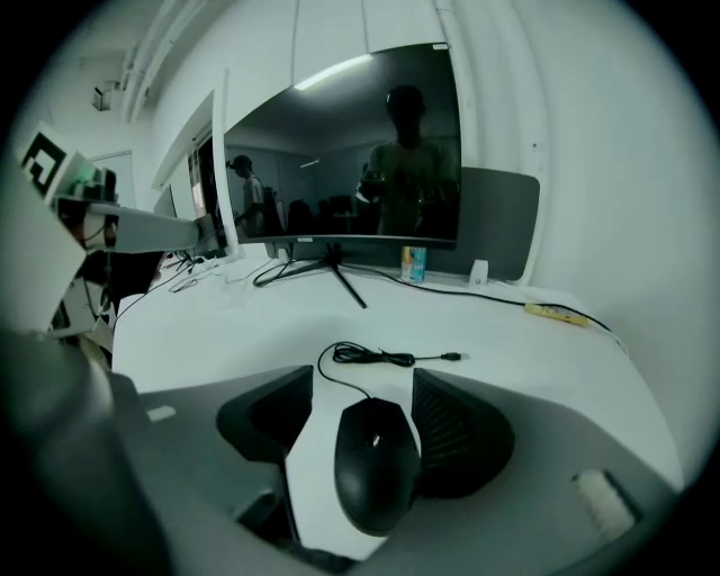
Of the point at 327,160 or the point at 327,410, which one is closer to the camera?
the point at 327,410

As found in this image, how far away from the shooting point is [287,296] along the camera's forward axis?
0.357 metres

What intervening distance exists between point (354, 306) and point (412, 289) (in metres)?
0.130

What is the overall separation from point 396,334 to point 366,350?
0.174 ft

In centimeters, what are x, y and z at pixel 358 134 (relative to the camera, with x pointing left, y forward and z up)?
(0.7, 22.9, 25.3)

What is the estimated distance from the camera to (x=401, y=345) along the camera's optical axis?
0.223m

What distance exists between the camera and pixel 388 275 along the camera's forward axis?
1.350 ft

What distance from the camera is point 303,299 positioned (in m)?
0.343

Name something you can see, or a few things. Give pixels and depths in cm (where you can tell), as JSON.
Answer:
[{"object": "white table", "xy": [224, 327], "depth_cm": 26.5}, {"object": "black computer mouse", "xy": [377, 466]}]

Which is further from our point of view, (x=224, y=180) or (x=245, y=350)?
(x=224, y=180)

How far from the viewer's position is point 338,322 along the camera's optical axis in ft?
0.899

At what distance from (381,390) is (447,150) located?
0.331m

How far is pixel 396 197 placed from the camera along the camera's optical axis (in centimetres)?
25.7

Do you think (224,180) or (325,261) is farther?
(224,180)

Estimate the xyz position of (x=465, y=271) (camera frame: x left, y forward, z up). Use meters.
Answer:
(-0.243, 0.366, 0.032)

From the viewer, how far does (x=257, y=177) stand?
344 mm

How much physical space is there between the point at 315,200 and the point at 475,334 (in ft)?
1.221

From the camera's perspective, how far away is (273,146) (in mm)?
291
